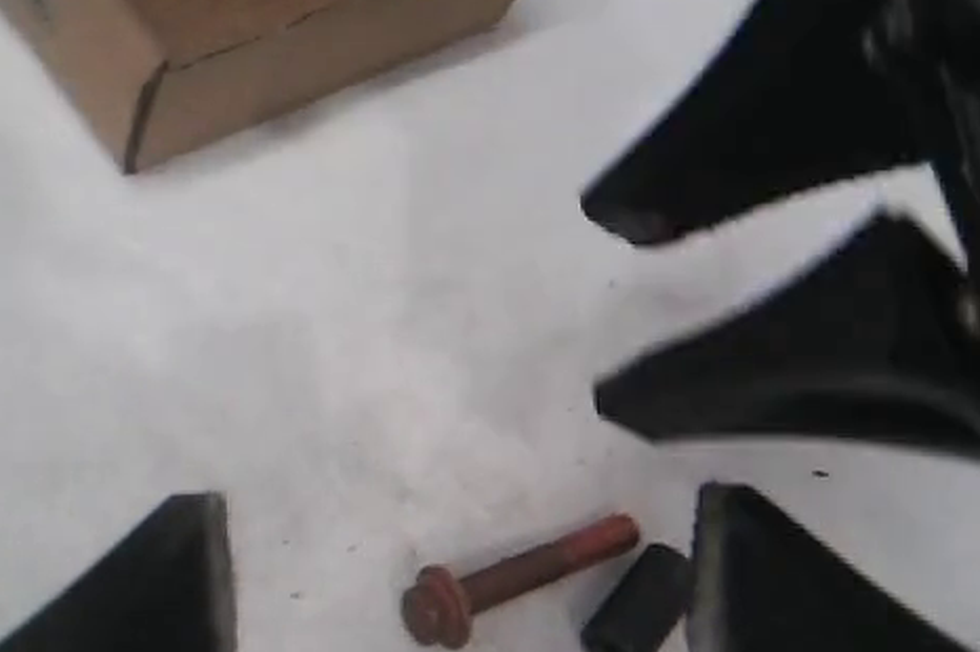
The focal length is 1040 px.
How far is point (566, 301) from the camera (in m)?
0.320
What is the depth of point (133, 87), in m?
0.246
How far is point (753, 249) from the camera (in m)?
0.364
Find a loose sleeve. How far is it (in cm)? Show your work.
Position in the image: (634, 608)
Edges: (612, 589), (669, 632)
Span in pixels = √((669 - 612)² + (632 - 589)²) = 71 px
True span ≈ 1.8 cm
Distance = focal length × true span / span in pixels = 1040 × 1.8 / 71 = 26.4 cm
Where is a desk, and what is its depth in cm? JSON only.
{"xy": [51, 362], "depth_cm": 24.8}
